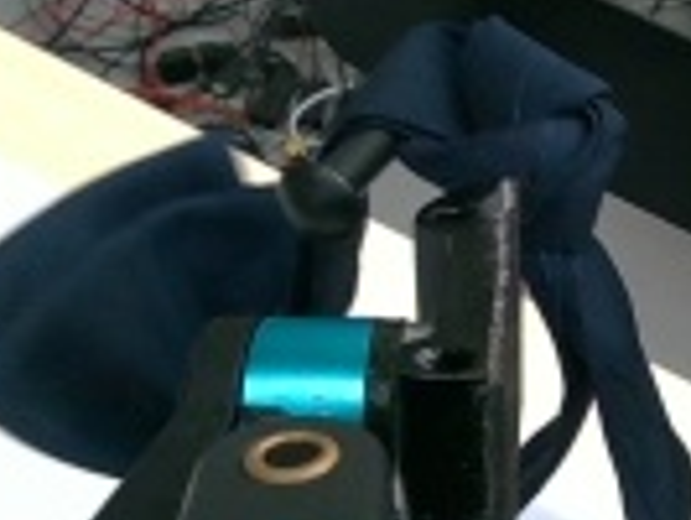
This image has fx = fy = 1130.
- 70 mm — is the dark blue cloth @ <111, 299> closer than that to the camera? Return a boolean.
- false
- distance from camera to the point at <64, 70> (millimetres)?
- 451 mm
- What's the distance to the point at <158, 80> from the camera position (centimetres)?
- 146 cm
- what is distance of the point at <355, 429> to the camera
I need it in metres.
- 0.07 m
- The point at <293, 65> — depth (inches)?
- 58 in
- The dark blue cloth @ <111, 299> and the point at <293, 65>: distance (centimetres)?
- 137 cm
